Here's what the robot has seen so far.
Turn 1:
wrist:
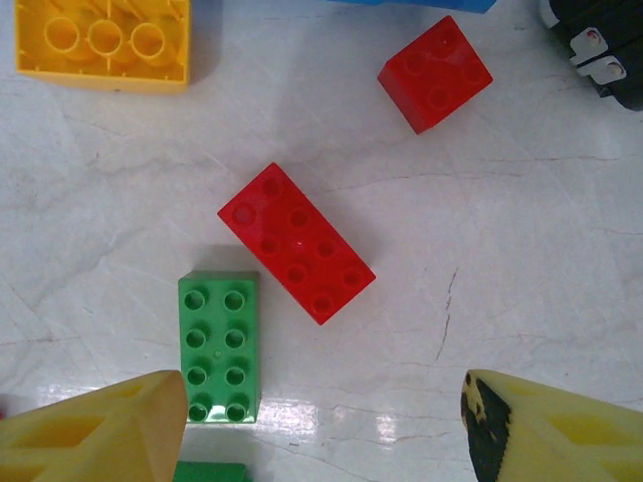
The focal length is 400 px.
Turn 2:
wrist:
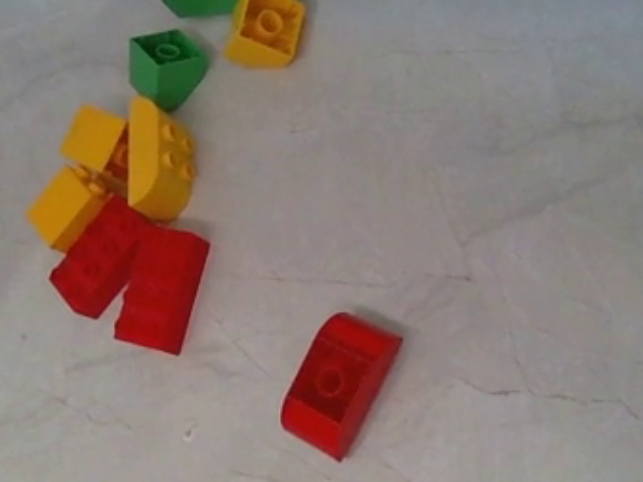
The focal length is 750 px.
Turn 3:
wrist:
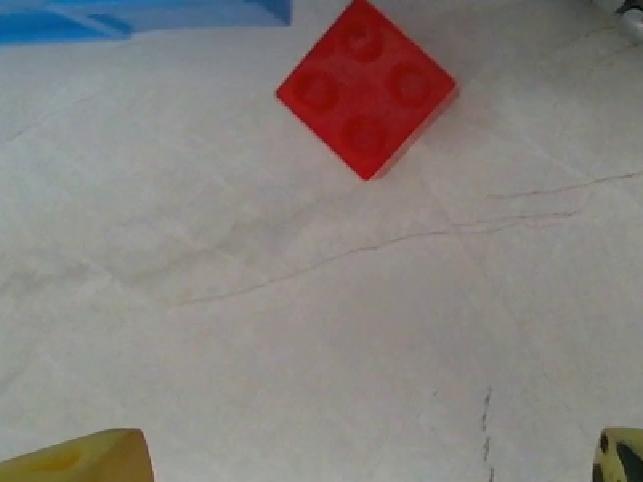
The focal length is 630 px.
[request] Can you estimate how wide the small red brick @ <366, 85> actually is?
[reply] ~0.033 m
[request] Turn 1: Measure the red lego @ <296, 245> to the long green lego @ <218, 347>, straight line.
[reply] ~0.054 m
